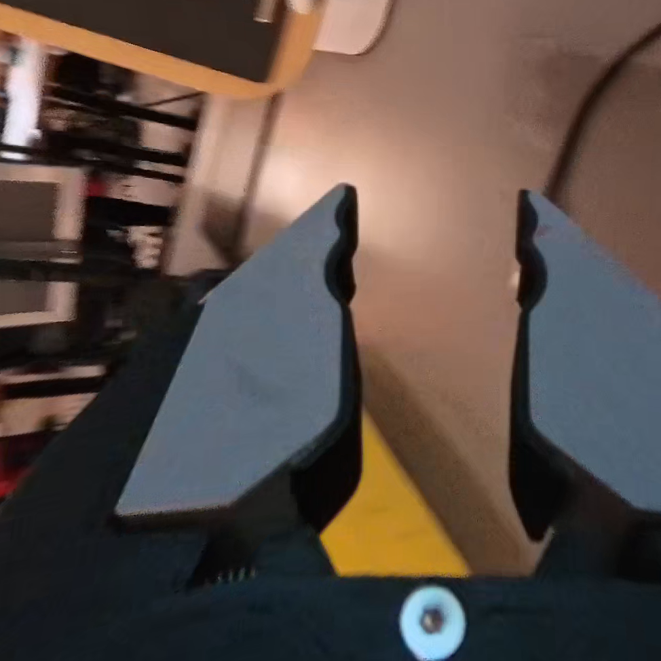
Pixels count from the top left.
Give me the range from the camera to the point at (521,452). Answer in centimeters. Roughly 7 cm
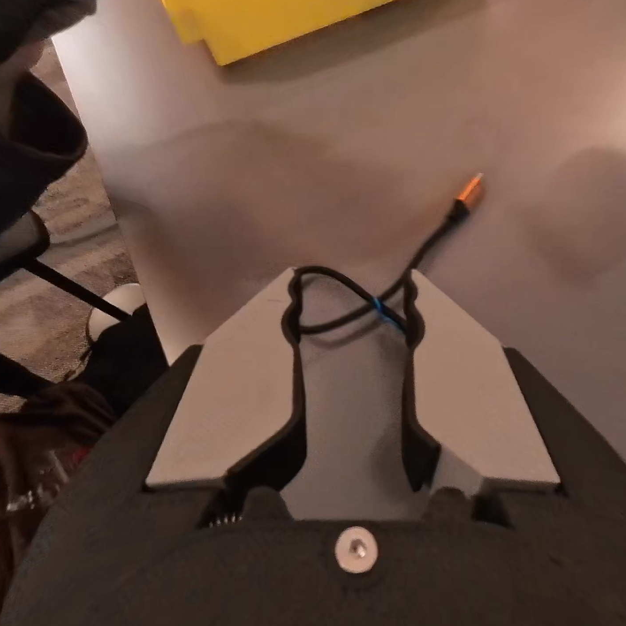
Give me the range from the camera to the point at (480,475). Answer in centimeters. Roughly 6 cm
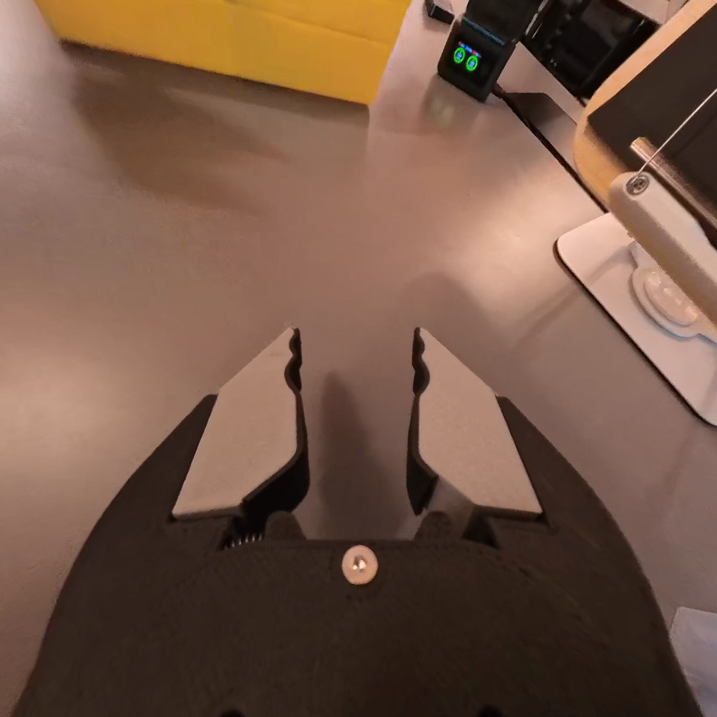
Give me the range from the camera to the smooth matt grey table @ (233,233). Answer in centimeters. Roughly 21 cm
